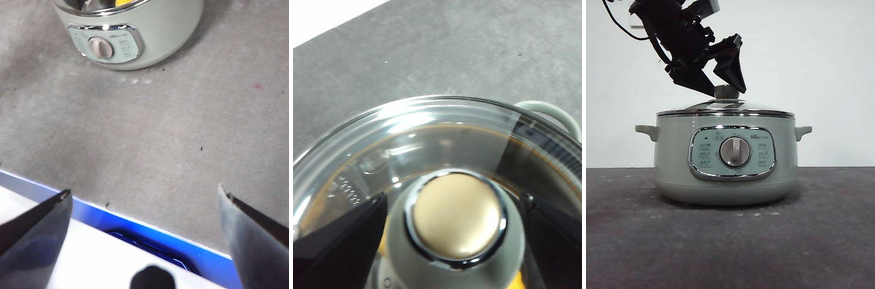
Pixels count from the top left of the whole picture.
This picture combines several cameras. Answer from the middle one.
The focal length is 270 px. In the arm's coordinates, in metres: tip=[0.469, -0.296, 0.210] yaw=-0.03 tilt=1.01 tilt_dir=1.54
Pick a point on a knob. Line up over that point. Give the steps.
Knob: pixel (456, 224)
Where the gripper would land: (453, 200)
Error right in the picture ≈ 0.001 m
Error up in the picture ≈ -0.014 m
Picture right, in the arm's axes = (cos(yaw), sin(yaw)) = (cos(-0.03), sin(-0.03)) = (1.000, -0.030)
Picture up, in the arm's axes = (-sin(yaw), cos(yaw)) = (0.030, 1.000)
Move = error right * picture right + error up * picture up = 0.001 * (1.000, -0.030) + (-0.014) * (0.030, 1.000) = (0.001, -0.014) m
Goal = tip + move = (0.469, -0.296) + (0.001, -0.014) = (0.470, -0.310) m
Distance to move = sqrt(0.001^2 + (-0.014)^2) = 0.014 m
Lined up before moving (within 0.02 m)? 0.014 < 0.02, so yes
